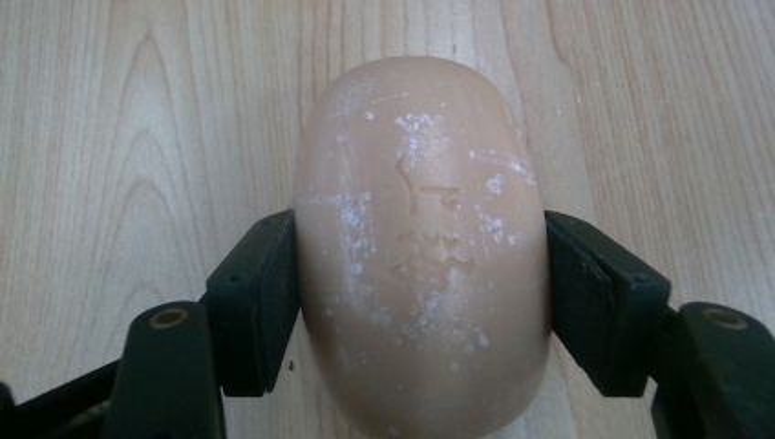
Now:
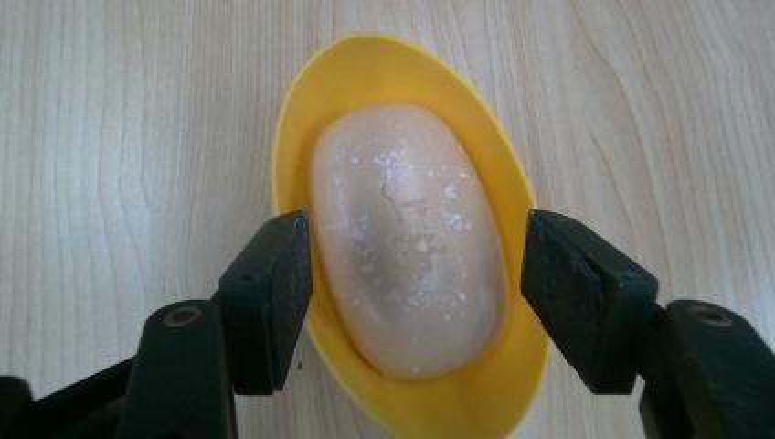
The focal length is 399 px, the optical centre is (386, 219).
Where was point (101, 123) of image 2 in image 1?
out of view
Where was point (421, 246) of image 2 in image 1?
moved
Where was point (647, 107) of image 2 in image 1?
out of view
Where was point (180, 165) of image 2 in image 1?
out of view
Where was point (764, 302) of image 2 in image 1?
out of view
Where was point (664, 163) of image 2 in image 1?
out of view
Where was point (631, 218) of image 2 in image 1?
out of view
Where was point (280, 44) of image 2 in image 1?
out of view
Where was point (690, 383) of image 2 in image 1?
on the gripper
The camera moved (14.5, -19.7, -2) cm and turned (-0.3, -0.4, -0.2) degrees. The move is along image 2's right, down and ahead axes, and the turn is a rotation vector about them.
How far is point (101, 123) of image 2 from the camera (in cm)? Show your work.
In image 1: out of view, so can't triangulate
Depth by eye: about 17.6 cm
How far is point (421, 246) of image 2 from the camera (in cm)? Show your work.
In image 1: it moved, so can't triangulate
Depth by eye: about 9.8 cm
